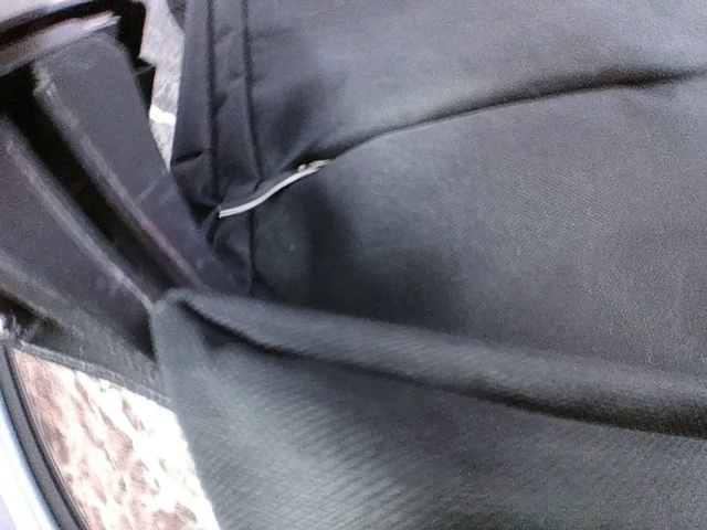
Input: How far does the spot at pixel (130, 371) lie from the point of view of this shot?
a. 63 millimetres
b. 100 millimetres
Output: a
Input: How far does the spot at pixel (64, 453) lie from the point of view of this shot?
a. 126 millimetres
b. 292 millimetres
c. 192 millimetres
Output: c
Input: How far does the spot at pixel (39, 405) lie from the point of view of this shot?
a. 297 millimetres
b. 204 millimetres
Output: b
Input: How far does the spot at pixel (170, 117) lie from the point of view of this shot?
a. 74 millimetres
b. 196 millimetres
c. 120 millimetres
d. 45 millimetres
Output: b
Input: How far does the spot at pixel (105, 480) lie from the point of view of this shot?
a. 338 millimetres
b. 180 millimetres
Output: b
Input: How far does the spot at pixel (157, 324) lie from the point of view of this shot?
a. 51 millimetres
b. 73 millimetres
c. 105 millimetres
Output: a
